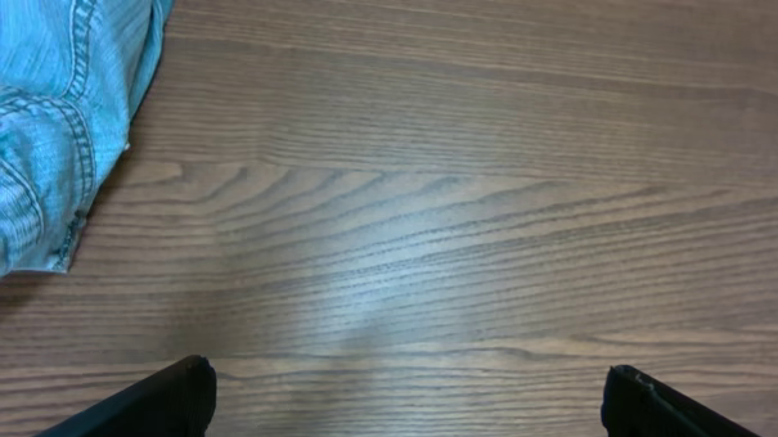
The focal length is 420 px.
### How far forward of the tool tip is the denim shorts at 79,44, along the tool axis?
Looking down the gripper's axis, the fingertips are behind the denim shorts at 79,44 by 16.7 centimetres.

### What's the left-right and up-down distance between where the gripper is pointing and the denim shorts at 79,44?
The in-plane displacement between the gripper axis and the denim shorts at 79,44 amounts to 17.5 centimetres to the left and 6.5 centimetres up.

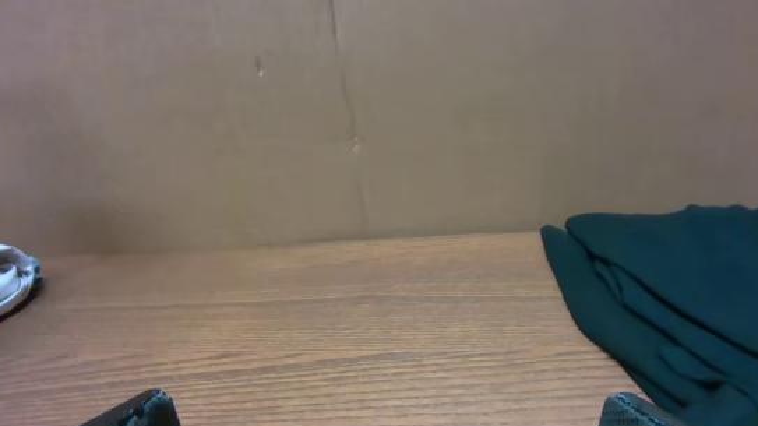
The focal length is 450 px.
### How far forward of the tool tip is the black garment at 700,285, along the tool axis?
Looking down the gripper's axis, the fingertips are behind the black garment at 700,285 by 29.6 centimetres.

